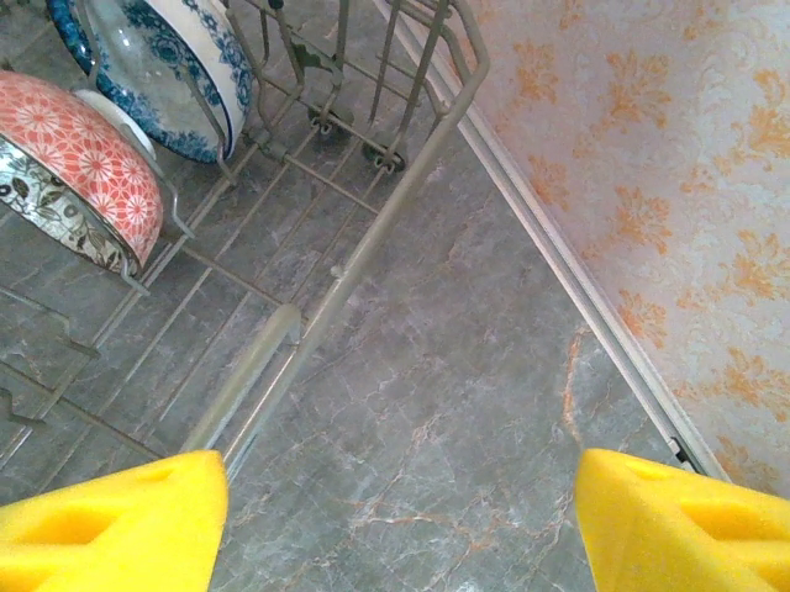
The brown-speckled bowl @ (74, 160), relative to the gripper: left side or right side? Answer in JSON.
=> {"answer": "left"}
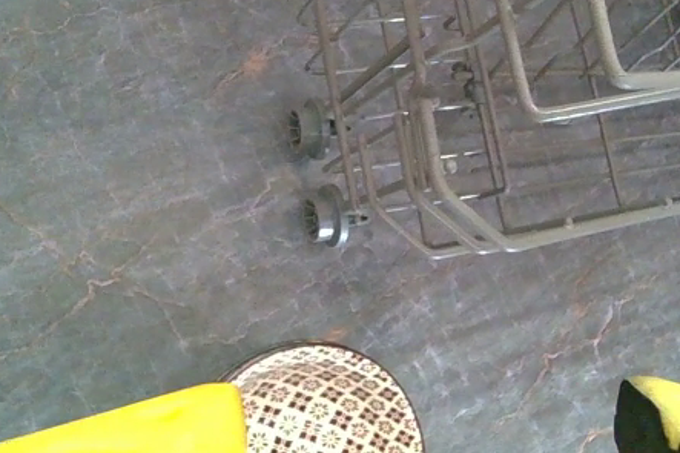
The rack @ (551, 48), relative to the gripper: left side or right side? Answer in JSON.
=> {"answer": "right"}
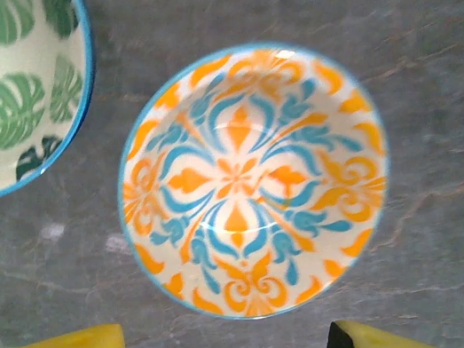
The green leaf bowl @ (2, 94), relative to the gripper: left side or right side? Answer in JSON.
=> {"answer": "left"}
